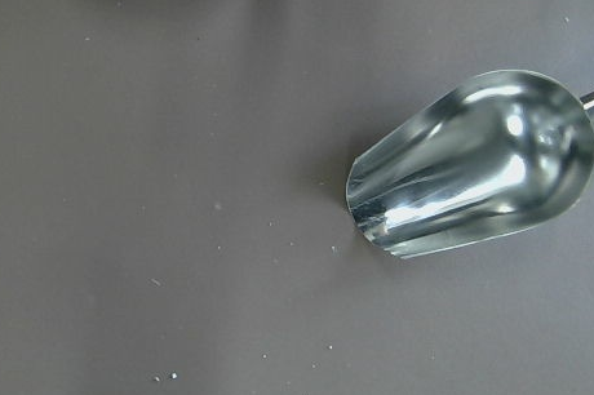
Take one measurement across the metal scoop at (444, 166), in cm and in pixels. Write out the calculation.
Actual span ≈ 15.1 cm
Opposite edges: (347, 191), (592, 129)
Span in pixels = √((592 - 347)² + (191 - 129)²) = 253 px
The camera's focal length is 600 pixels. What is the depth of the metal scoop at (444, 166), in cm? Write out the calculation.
Distance = focal length · actual span / span in pixels = 600 · 15.1 / 253 = 35.8 cm
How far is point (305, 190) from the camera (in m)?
0.40
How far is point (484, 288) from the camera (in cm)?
38.7
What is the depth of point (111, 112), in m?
0.41
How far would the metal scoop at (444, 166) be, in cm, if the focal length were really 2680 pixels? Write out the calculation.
Distance = focal length · actual span / span in pixels = 2680 · 15.1 / 253 = 160.0 cm
